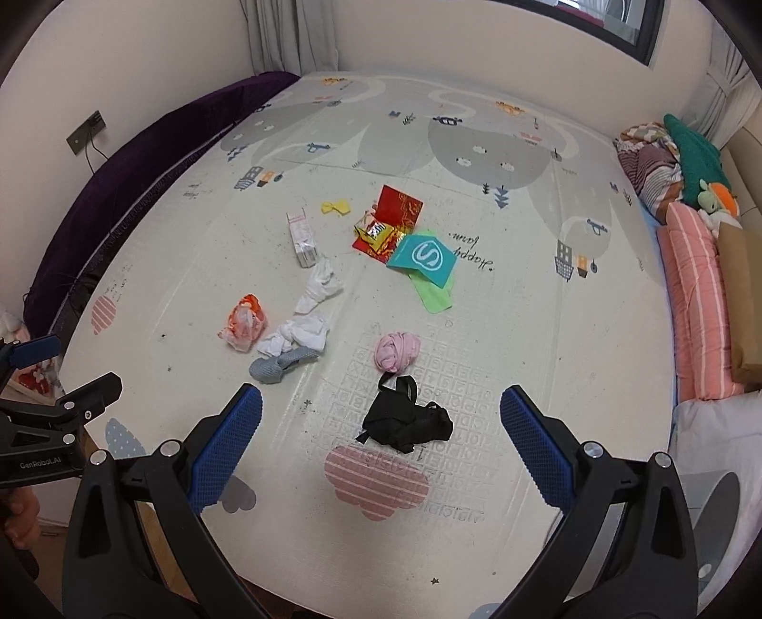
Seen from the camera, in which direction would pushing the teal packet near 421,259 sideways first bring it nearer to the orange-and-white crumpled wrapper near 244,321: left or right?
Left
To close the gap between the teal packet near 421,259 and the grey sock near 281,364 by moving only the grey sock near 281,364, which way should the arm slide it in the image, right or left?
Right
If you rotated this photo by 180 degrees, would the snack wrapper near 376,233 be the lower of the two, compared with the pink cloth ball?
Yes
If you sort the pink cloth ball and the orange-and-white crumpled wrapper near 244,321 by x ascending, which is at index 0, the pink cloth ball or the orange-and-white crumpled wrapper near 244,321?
The orange-and-white crumpled wrapper
